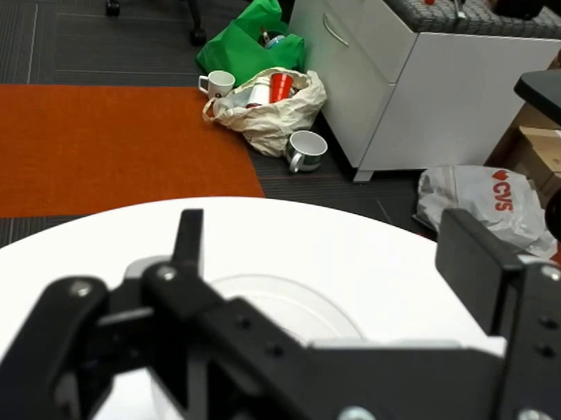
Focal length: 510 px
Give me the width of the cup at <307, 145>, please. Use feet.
0.4 ft
